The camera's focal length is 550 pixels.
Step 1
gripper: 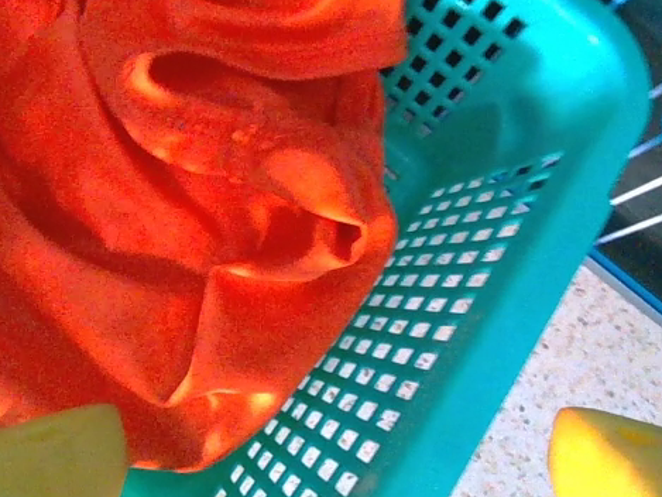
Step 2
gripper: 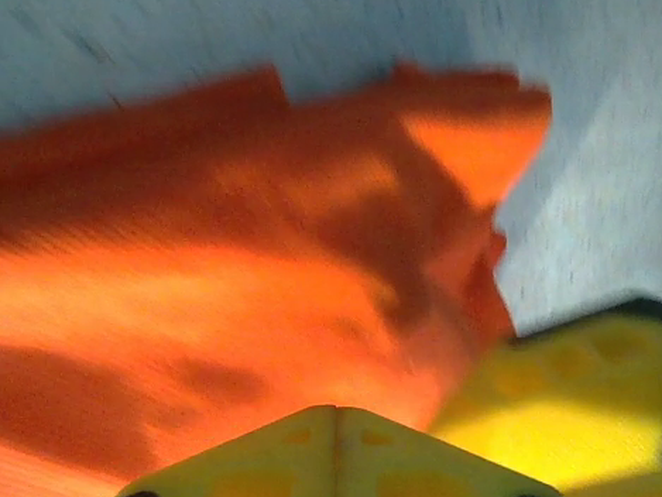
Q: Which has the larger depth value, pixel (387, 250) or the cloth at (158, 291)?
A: The farther one is pixel (387, 250).
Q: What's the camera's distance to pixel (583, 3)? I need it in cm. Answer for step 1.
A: Close to 18.8cm.
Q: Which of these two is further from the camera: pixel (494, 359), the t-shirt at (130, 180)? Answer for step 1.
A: The t-shirt at (130, 180) is deeper.
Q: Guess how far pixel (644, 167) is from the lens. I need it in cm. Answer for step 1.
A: That's 24.4cm.
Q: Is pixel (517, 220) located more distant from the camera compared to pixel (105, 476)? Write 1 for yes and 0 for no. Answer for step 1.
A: 1
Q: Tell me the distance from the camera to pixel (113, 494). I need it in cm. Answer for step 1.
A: It's 9.1cm away.
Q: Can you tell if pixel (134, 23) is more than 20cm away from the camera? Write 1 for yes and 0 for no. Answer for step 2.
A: 0
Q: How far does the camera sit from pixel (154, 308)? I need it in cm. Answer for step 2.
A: 12.1cm from the camera.
